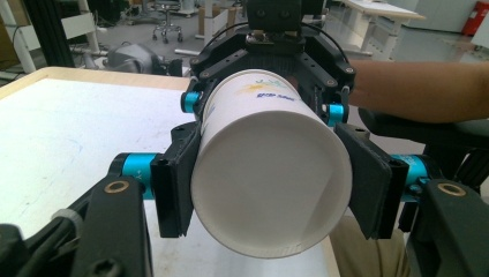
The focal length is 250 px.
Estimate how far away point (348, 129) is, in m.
0.099
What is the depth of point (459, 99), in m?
0.307
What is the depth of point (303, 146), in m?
0.079
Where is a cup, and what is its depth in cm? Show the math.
Pixel: (272, 174)
Edge pixels: (199, 153), (351, 180)
Apparent span = √((351 - 199)² + (180 - 153)²) = 154 px
Actual span ≈ 5.0 cm
Distance = focal length × actual span / apparent span = 250 × 5.0 / 154 = 8.1 cm
